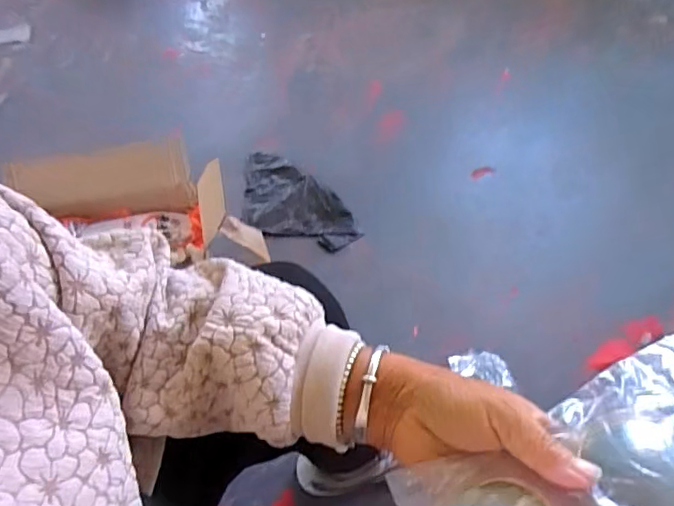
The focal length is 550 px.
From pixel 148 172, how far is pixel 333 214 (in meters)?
0.351

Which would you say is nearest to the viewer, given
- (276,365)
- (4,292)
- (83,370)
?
(4,292)

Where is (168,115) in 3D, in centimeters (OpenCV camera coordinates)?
(-41.7, -34.1, 134.3)

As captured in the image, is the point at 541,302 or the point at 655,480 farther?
the point at 541,302

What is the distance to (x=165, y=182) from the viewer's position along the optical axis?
2.838 ft

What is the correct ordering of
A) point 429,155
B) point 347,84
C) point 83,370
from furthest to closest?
point 347,84
point 429,155
point 83,370

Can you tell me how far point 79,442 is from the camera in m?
0.253

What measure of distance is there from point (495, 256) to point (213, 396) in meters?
0.778

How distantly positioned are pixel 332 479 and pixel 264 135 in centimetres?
83.4

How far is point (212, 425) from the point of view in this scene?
1.209 feet

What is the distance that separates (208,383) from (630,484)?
233mm

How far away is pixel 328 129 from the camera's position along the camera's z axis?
125.4 cm

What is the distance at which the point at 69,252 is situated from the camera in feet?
0.933

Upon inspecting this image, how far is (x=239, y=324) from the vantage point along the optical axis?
321mm

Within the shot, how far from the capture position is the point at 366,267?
3.286 feet

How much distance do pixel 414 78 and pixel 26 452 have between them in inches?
49.00

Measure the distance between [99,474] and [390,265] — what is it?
783mm

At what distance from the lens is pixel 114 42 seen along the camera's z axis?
1419 mm

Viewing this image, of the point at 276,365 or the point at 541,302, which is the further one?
the point at 541,302

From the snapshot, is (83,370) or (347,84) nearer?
(83,370)

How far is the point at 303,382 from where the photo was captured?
1.095 feet

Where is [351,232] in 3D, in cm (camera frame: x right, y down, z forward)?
(2.7, -3.9, 102.9)

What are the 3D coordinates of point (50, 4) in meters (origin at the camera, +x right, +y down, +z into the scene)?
(-0.784, -0.680, 1.471)
